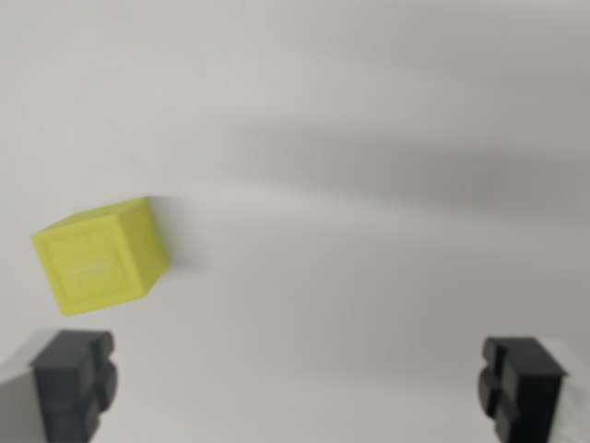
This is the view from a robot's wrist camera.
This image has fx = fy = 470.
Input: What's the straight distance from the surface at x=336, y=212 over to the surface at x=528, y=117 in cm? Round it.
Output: 14 cm
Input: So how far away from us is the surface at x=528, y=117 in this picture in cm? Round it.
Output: 31 cm
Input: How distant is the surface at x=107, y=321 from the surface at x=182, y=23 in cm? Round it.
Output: 22 cm
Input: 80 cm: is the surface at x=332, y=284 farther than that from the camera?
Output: no
